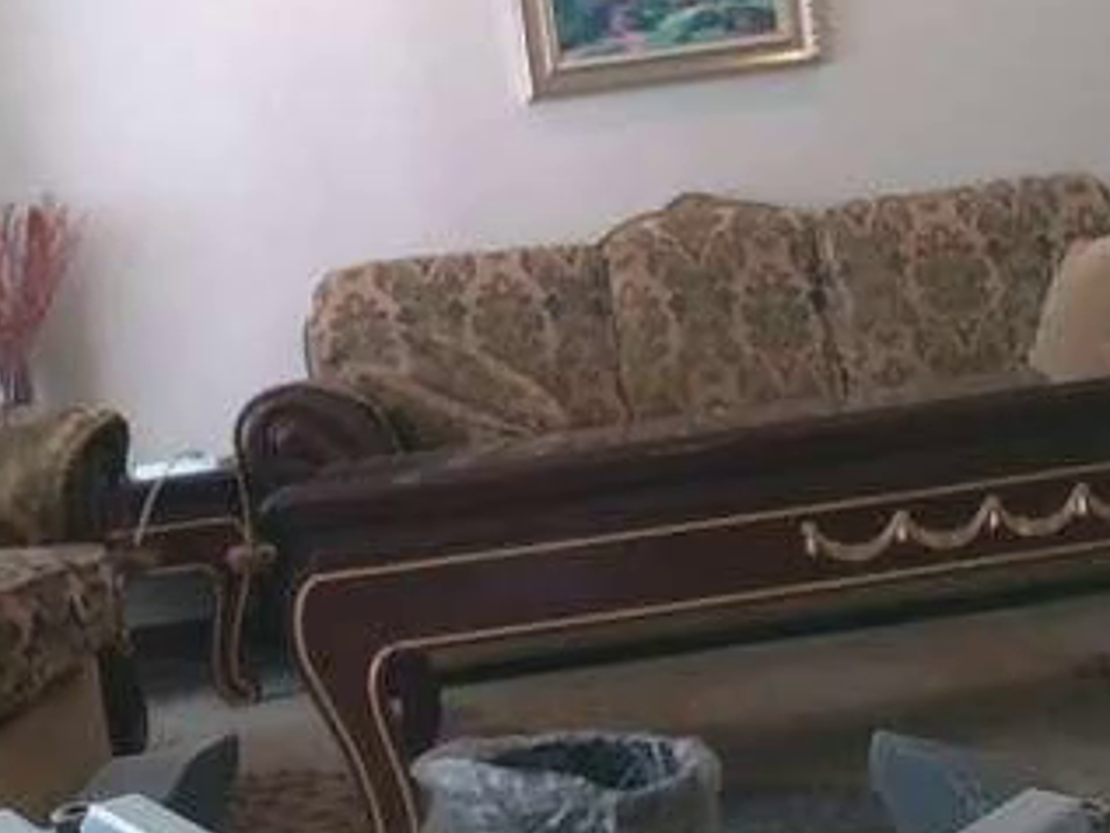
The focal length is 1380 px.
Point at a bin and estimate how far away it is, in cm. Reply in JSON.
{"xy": [569, 803], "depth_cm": 106.5}
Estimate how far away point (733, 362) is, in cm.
333.9
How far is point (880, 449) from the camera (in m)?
1.574
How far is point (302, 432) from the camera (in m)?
2.769
